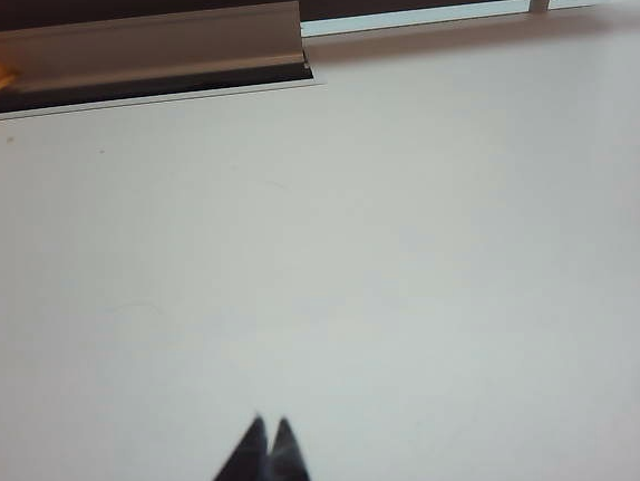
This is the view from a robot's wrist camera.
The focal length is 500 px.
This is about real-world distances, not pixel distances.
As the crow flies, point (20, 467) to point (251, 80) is 43.2 centimetres.
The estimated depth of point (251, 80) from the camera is 55.0 centimetres.
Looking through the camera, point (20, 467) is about 21.7 centimetres away.
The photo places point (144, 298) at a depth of 29.4 centimetres.
